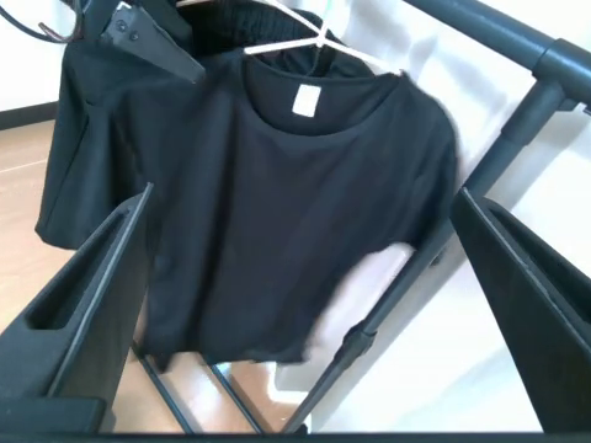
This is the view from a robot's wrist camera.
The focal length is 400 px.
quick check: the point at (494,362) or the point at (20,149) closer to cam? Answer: the point at (494,362)
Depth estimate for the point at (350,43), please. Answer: 58.1 cm
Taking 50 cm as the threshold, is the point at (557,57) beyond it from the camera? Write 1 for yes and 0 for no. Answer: 0
